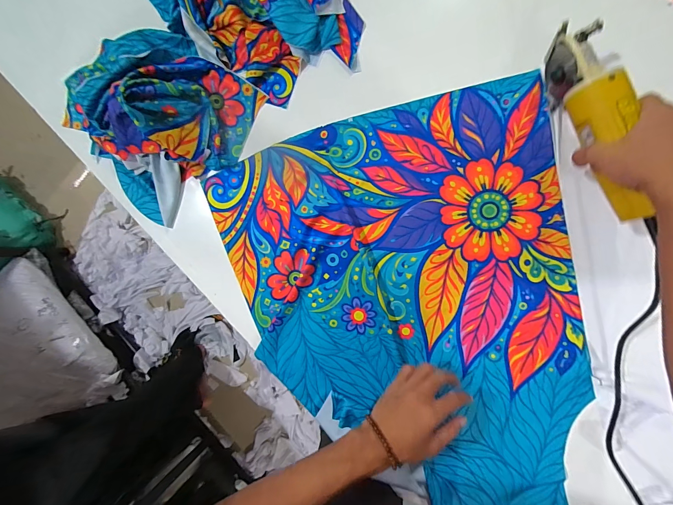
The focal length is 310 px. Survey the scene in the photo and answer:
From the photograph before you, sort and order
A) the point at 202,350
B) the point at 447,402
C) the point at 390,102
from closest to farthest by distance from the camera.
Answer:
1. the point at 447,402
2. the point at 390,102
3. the point at 202,350

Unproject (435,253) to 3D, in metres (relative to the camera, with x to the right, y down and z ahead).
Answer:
(0.151, 0.001, 0.472)

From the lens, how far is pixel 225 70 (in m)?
0.505

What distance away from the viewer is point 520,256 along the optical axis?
1.477ft

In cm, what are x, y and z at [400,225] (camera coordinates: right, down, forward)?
(9.8, -4.1, 47.9)

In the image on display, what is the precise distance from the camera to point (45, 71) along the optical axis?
58.9 cm

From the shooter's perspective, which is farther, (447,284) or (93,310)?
(93,310)

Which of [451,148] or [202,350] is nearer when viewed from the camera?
[451,148]

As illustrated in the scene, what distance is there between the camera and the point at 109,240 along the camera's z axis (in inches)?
54.10

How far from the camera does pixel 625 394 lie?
16.50 inches

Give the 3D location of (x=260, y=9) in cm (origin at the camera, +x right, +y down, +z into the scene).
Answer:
(-11.8, -38.0, 48.5)

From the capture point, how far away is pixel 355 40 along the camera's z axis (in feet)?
1.594

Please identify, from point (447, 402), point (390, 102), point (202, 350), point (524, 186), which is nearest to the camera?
point (447, 402)

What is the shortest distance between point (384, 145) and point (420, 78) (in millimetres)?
121

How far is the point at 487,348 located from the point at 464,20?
50.0cm

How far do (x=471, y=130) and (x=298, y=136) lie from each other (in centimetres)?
26.7

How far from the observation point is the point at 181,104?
48.9cm

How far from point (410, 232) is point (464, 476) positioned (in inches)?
14.76

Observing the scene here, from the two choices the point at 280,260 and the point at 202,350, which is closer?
the point at 280,260

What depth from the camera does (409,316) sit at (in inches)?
18.84

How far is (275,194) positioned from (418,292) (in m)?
0.278

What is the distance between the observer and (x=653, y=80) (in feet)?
1.504

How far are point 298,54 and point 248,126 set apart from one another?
13.7cm
